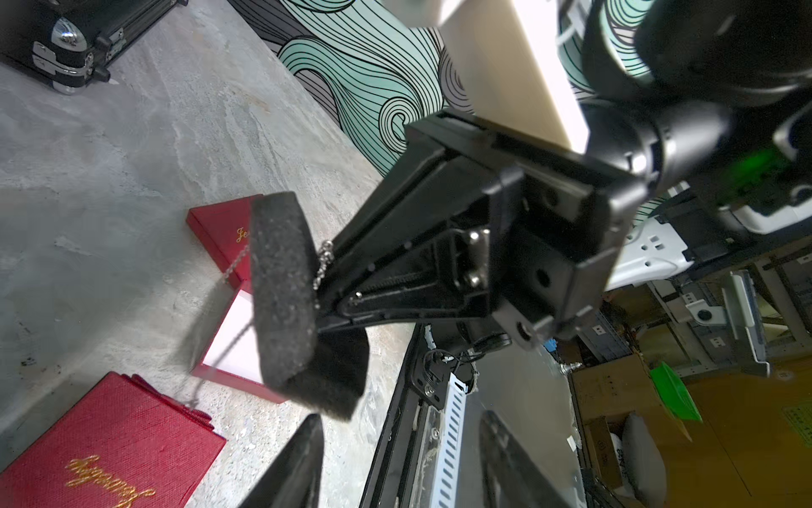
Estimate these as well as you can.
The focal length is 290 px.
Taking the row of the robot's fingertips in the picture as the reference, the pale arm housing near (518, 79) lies above it.
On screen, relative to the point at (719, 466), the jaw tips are higher.
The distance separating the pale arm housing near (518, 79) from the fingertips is 109 millimeters.
